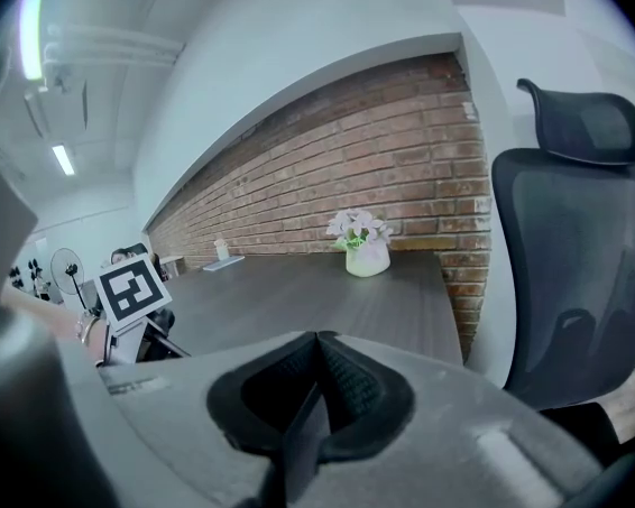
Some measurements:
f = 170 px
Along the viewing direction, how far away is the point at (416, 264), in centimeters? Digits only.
45.4
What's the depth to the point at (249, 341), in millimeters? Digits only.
274
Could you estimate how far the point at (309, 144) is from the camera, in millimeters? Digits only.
631
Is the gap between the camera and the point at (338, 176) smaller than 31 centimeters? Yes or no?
No
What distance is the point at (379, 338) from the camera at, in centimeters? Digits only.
23.4
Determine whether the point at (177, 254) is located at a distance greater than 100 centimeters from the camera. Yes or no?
Yes
